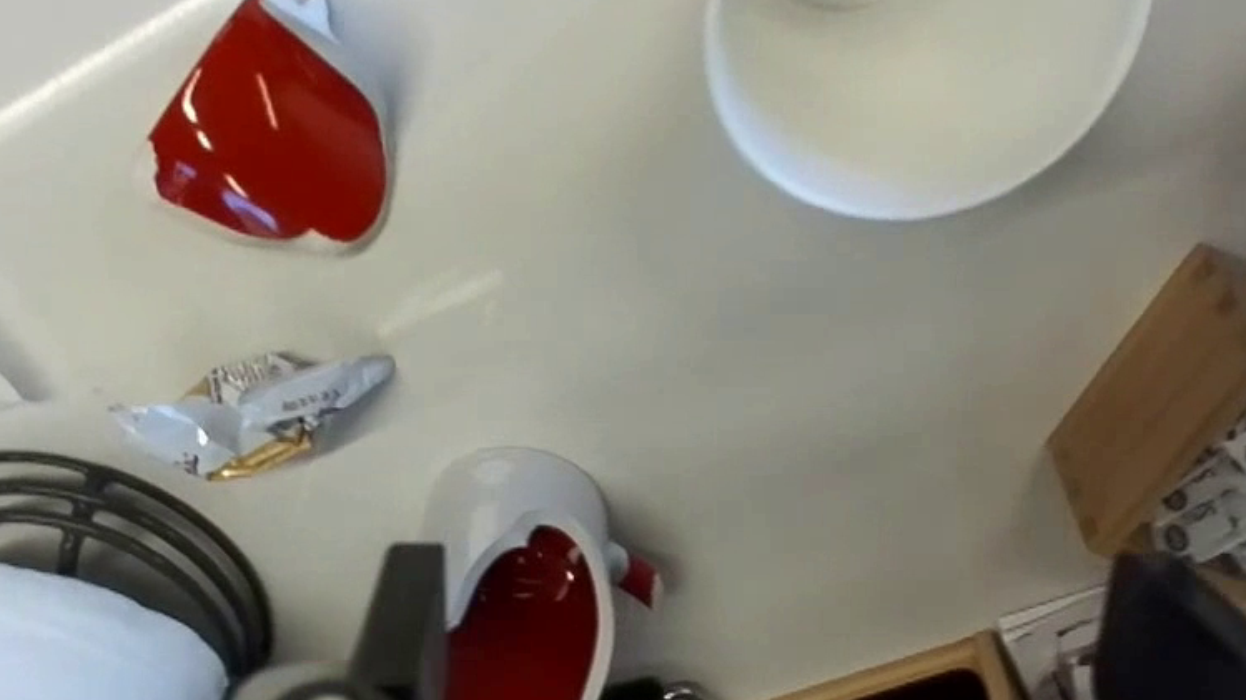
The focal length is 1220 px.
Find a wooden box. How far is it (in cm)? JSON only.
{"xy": [1148, 401], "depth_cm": 40.1}
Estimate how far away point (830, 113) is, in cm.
35.9
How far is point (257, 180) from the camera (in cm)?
37.9
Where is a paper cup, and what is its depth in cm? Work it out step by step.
Pixel: (947, 145)
Opposite edges: (704, 41), (1140, 41)
Size in pixels = 1140 - 704 = 436 px
True size ~ 12.1 cm
Depth = focal length * true size / size in pixels = 1220 * 12.1 / 436 = 33.9 cm
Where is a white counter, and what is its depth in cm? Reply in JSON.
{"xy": [779, 346], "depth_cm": 43.2}
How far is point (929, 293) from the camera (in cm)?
41.4
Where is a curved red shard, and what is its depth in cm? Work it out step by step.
Pixel: (273, 135)
Opposite edges: (239, 233), (336, 30)
Size in pixels = sqrt((336 - 239)**2 + (233 - 30)**2) = 225 px
True size ~ 7.0 cm
Depth = focal length * true size / size in pixels = 1220 * 7.0 / 225 = 38.0 cm
